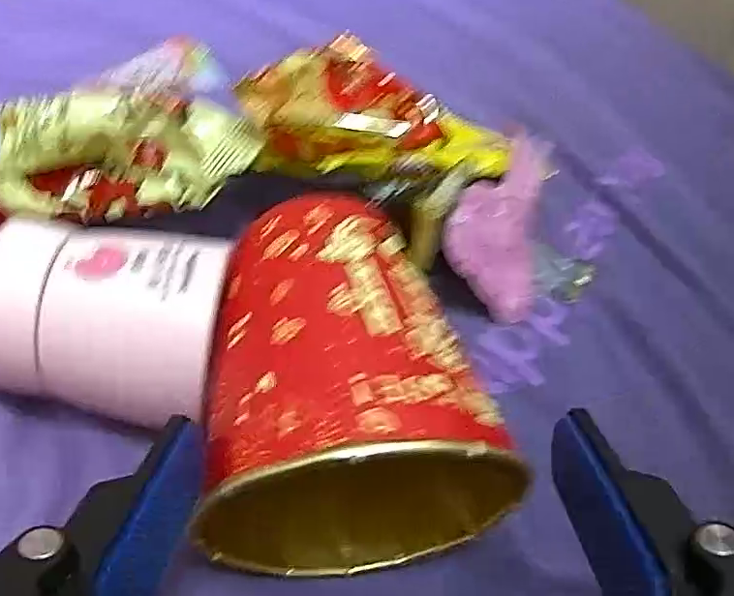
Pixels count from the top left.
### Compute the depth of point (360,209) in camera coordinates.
Depth: 15.8 cm.

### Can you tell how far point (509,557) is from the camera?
It's about 14.9 cm away.

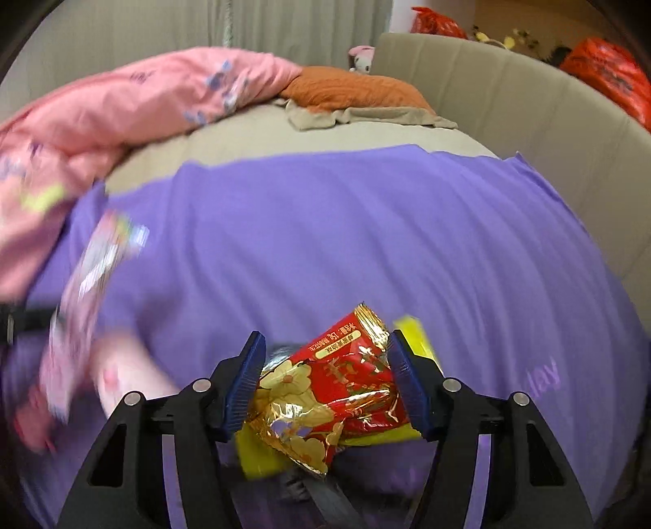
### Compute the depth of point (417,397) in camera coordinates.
Depth: 7.3 cm.

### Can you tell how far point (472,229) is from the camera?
It's about 24.5 cm away.

